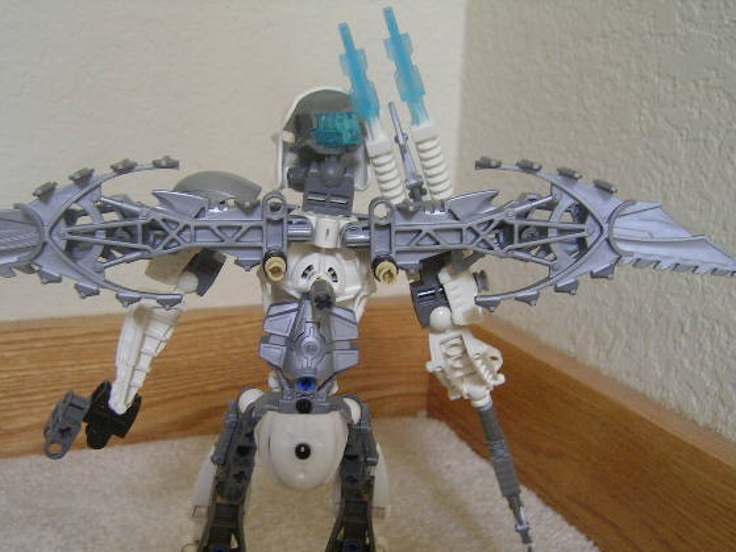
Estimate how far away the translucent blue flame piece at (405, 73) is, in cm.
29.9
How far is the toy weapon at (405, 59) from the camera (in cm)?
29.9
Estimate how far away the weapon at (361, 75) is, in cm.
30.4
